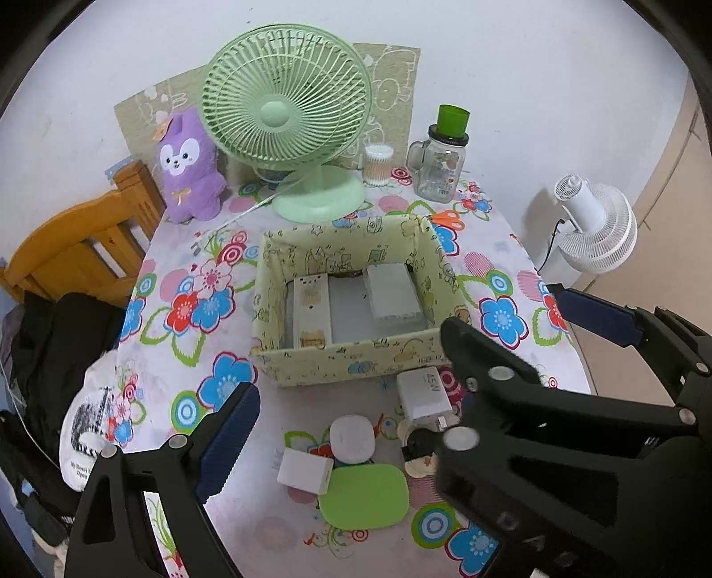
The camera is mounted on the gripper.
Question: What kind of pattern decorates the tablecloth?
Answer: Colourful flowers and concentric circles

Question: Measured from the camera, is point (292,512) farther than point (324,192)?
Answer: no

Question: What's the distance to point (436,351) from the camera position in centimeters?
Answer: 25.7 centimeters

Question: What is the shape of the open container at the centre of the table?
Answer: Rectangular

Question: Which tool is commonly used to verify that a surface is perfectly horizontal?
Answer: A spirit level

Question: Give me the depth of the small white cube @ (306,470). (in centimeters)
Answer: 23.0 centimeters

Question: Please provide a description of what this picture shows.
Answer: A robotic gripper is positioned above a table holding an open box, several small objects, a green fan, a purple plush toy and a glass jar with a green lid.

